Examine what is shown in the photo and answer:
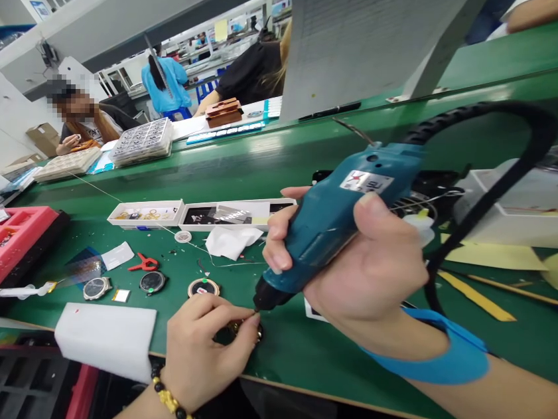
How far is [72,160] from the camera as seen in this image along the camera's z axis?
0.631 m

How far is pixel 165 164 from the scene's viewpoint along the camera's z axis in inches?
26.72

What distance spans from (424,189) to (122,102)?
2.696m

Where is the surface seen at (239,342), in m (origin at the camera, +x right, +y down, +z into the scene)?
(-0.034, 0.179, 0.222)

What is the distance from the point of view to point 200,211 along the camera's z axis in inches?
17.08

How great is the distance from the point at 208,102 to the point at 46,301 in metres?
1.163

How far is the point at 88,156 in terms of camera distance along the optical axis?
657mm

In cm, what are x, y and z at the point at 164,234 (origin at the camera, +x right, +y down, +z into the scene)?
(-21.1, 7.1, 38.5)

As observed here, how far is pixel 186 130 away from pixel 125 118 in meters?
0.497

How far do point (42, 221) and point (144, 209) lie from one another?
0.232 meters

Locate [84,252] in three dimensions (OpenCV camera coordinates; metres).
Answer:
(-0.395, 0.135, 0.333)

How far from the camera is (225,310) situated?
227 mm

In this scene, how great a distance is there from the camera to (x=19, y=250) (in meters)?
0.223

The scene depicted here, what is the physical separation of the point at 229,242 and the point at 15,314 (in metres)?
0.454

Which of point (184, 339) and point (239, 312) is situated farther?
point (239, 312)

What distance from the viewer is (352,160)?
0.182m

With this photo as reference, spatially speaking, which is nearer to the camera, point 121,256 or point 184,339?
point 184,339

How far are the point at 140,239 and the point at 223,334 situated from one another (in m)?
0.262

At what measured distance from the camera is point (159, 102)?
198.4cm

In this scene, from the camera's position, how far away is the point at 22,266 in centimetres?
24.1
